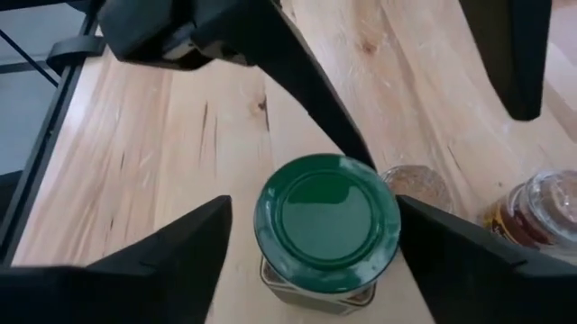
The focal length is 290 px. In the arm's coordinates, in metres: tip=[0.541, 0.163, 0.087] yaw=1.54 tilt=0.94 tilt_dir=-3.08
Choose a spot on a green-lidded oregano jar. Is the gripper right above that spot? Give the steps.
Green-lidded oregano jar: at (326, 225)
Where the gripper would land: (316, 211)
Error right in the image: about 0.003 m
Error up in the image: about -0.012 m
Image right, in the arm's axes = (cos(yaw), sin(yaw)) = (cos(1.54), sin(1.54)) = (0.031, 1.000)
Image up, in the arm's axes = (-sin(yaw), cos(yaw)) = (-1.000, 0.031)
Move = error right * image right + error up * image up = 0.003 * (0.031, 1.000) + (-0.012) * (-1.000, 0.031) = (0.012, 0.003) m
Goal = tip + move = (0.541, 0.163) + (0.012, 0.003) = (0.553, 0.166) m
Length of the move = sqrt(0.012^2 + 0.003^2) = 0.012 m
Lined up (within 0.02 m)? 0.012 < 0.02, so yes
